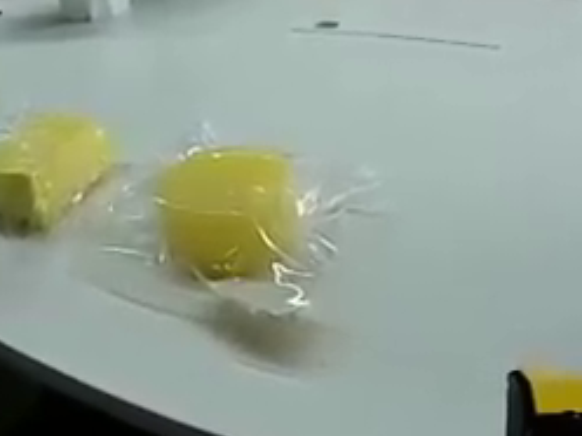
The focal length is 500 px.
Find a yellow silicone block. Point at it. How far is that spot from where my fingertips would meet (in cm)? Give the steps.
Where the fingertips would meet: pixel (272, 367), depth ≈ 12.8 cm
Yellow silicone block: pixel (231, 209), depth ≈ 24.8 cm
Ahead = object depth - fingertip depth = 24.8 - 12.8 = 12.0 cm
Right of the fingertips ≈ -1.2 cm
Down from the fingertips ≈ -3.4 cm
Total distance = √(ahead² + right² + down²) = √(12.0² + (-1.2)² + (-3.4)²) = 12.5 cm
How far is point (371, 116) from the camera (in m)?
0.410
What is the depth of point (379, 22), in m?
0.677
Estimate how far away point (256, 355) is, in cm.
21.1
